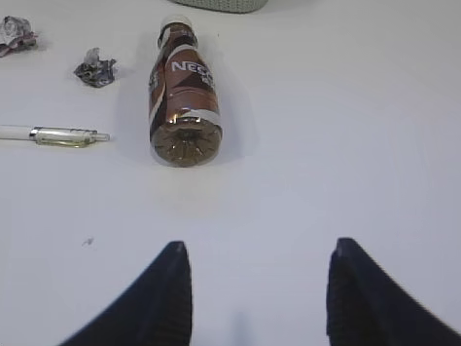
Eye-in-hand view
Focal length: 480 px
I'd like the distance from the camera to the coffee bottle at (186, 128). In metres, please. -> 0.368
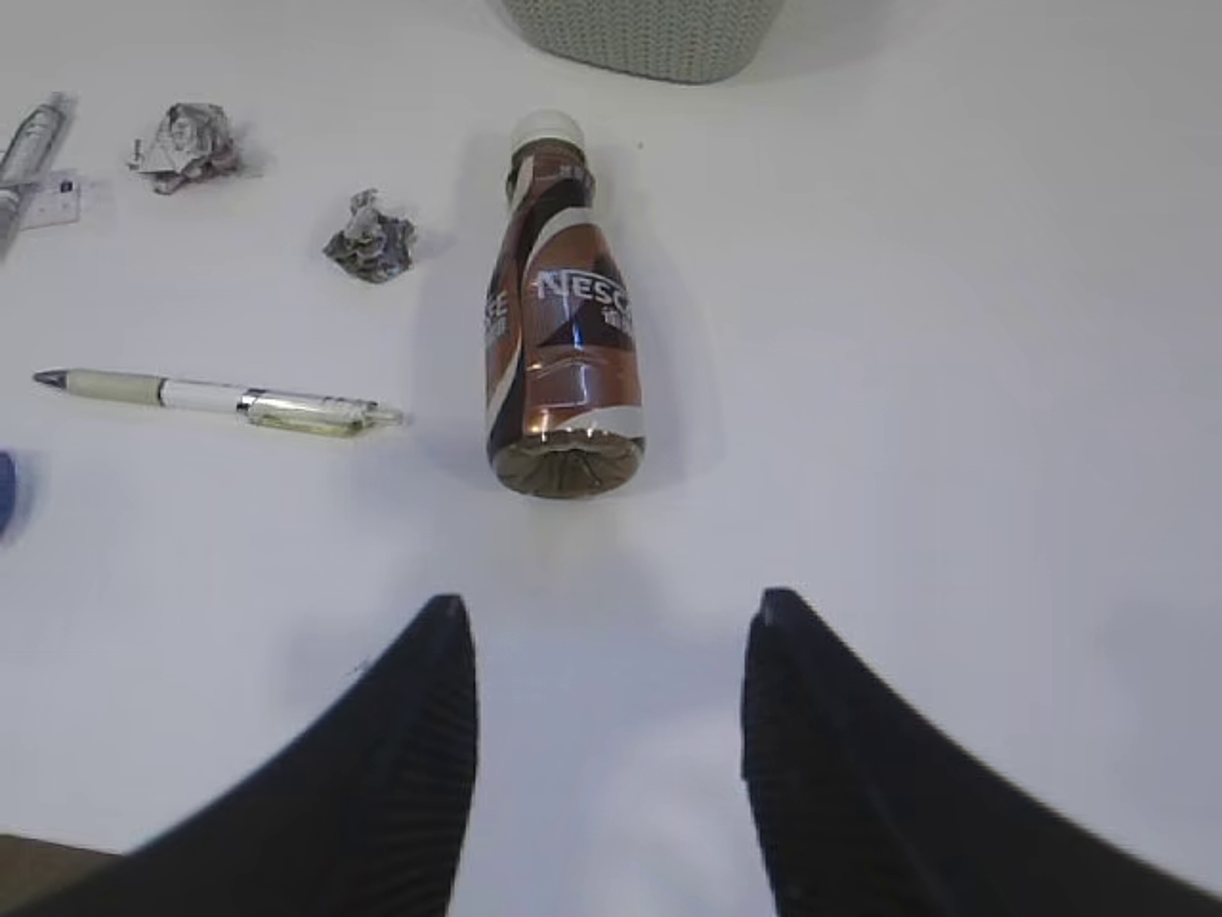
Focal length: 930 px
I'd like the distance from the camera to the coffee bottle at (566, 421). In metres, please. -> 0.319
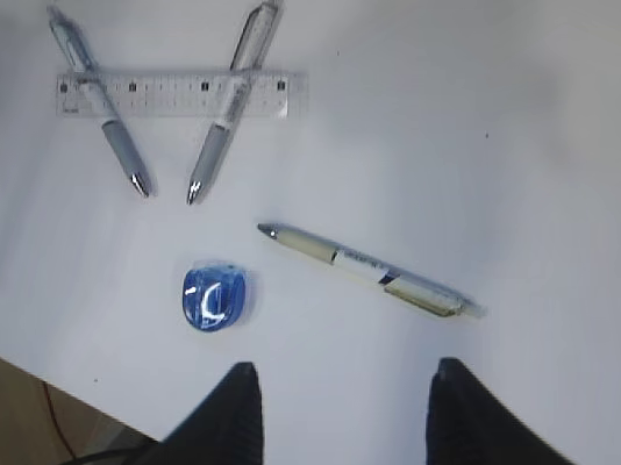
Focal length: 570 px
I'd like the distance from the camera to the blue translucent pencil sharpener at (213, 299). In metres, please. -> 0.359
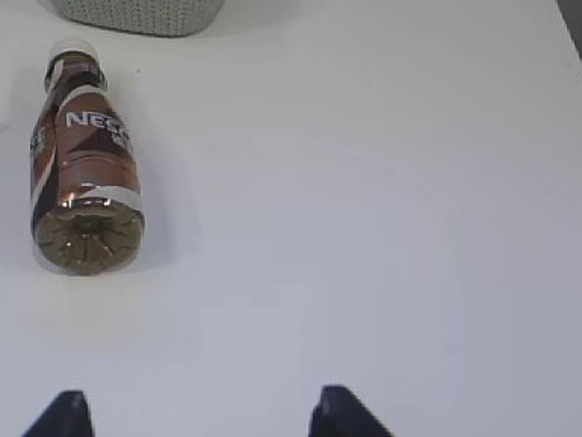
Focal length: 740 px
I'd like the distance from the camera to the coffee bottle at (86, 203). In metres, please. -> 0.364
